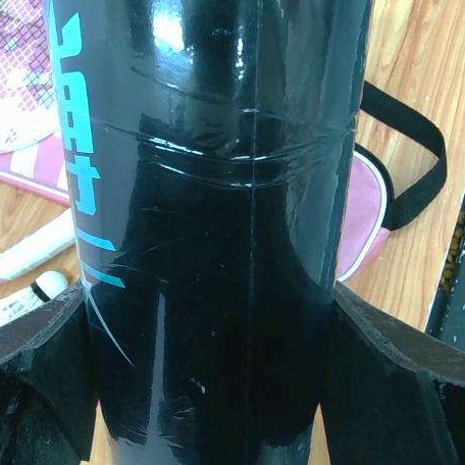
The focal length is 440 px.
1. How far are the gripper fingertips from the black strap, in m?
0.229
